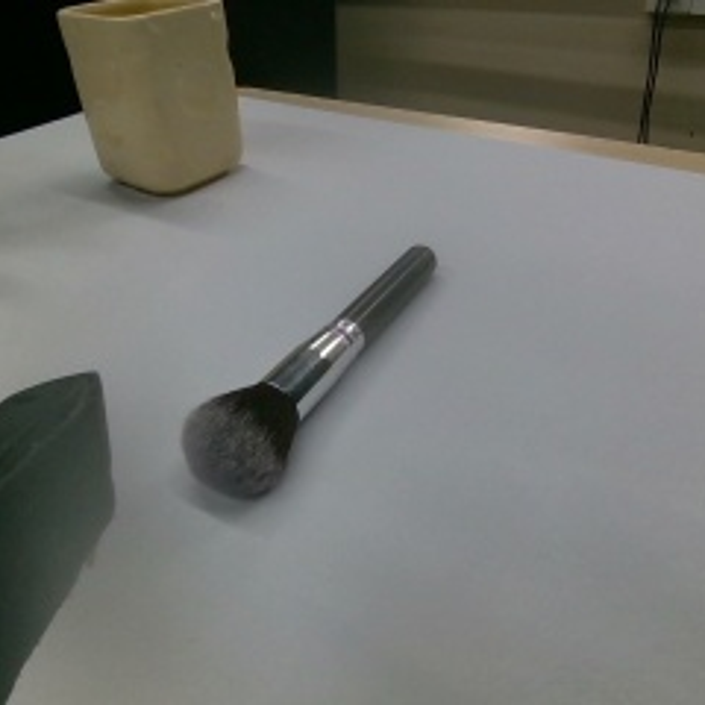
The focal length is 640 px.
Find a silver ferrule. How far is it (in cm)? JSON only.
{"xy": [309, 371], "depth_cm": 23.4}
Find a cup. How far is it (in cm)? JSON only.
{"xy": [148, 45], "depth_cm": 36.6}
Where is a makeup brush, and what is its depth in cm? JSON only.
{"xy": [239, 430], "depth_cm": 19.9}
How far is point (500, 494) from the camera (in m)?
0.202
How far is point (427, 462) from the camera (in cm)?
21.6
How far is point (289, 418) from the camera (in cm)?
21.4
